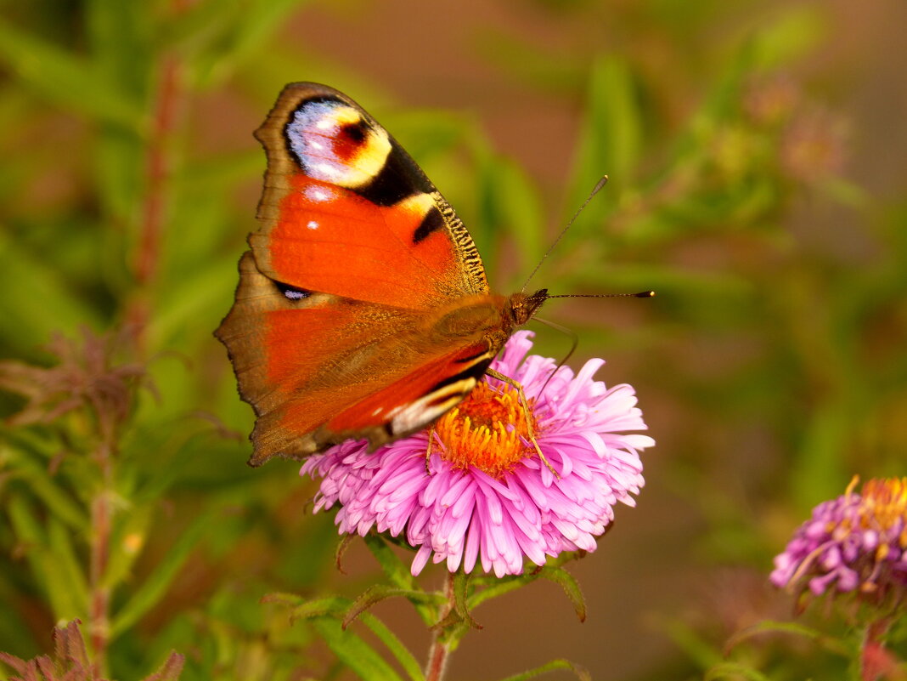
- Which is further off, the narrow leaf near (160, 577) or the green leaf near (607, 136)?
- the green leaf
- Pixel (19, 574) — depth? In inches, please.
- around 7.6 inches
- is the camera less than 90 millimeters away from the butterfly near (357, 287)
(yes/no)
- no
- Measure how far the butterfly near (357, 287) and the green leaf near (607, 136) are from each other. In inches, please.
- around 2.7 inches
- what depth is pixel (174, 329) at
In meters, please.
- around 0.220 meters
